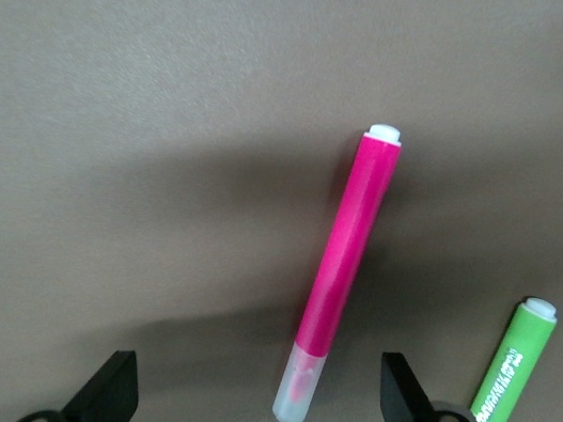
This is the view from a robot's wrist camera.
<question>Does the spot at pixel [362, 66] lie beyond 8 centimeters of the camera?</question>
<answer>yes</answer>
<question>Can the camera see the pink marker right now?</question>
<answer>yes</answer>
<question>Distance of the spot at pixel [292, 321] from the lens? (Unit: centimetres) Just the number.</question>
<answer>17.6</answer>
